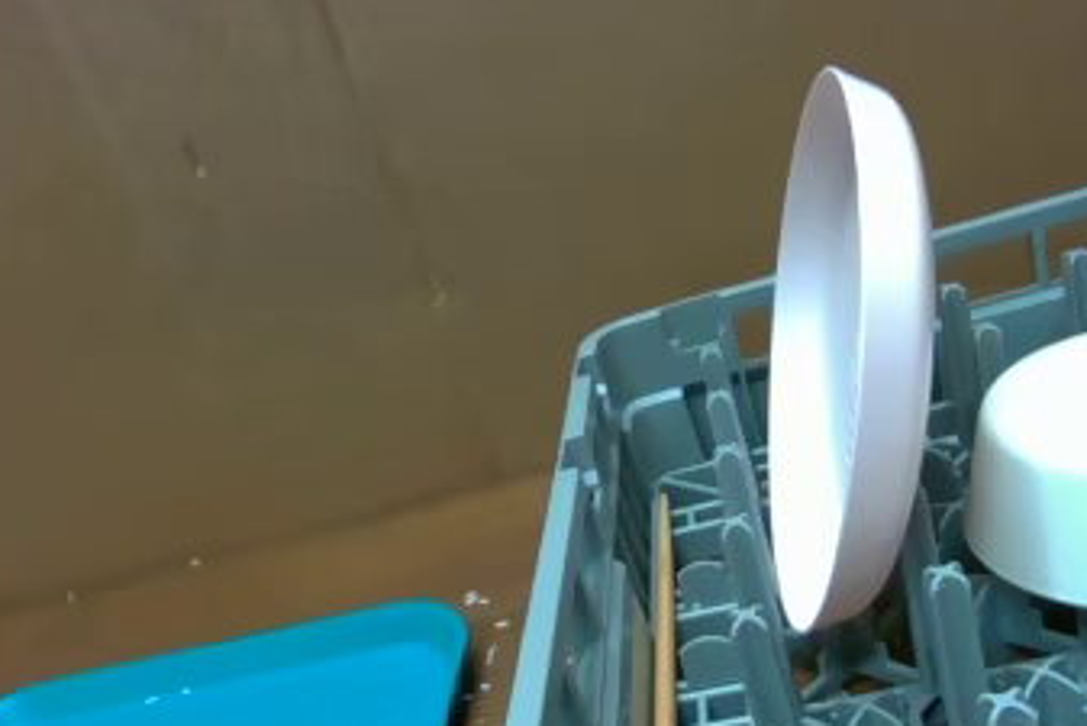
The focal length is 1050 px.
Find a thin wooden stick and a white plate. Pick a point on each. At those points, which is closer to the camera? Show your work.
Thin wooden stick: at (666, 559), depth ≈ 46.7 cm
White plate: at (846, 530), depth ≈ 28.4 cm
Compare the depths: 28.4 < 46.7
Closer to the camera: white plate
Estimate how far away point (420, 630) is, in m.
0.502
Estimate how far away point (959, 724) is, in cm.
28.4
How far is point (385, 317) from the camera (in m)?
0.612
